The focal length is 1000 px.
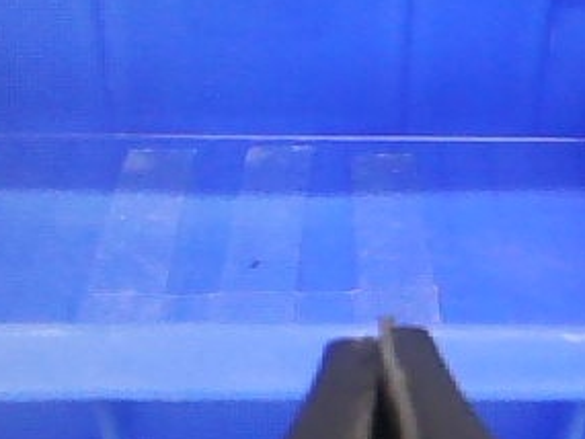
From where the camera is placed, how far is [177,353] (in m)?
0.148

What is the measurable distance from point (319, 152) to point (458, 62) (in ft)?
0.243

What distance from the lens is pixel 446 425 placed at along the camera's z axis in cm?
9.2

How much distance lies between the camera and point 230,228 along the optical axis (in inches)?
16.17

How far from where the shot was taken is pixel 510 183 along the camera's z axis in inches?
16.88

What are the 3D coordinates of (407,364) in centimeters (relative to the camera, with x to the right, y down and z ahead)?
(1.2, 1.5, 10.5)

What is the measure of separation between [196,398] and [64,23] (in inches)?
12.39

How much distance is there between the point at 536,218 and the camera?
41.1cm

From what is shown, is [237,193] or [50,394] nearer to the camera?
[50,394]

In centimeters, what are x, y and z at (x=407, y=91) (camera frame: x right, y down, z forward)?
(5.1, -5.7, 44.0)

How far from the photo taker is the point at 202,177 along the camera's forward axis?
43.7cm

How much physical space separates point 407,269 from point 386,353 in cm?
28.4

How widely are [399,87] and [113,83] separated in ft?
0.411

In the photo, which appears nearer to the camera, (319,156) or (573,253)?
(573,253)

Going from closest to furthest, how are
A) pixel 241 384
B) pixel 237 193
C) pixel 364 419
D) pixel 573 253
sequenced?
pixel 364 419
pixel 241 384
pixel 573 253
pixel 237 193

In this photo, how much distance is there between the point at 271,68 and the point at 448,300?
0.433 ft

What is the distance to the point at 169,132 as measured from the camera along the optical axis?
45.9 centimetres

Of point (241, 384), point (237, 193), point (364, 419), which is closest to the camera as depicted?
point (364, 419)

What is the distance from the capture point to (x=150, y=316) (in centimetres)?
37.4

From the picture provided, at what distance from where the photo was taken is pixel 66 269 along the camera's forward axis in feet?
1.297

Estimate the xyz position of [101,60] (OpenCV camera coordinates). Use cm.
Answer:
(-8.2, -6.9, 43.9)

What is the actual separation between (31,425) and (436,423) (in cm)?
8.7

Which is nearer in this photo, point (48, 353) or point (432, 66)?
point (48, 353)
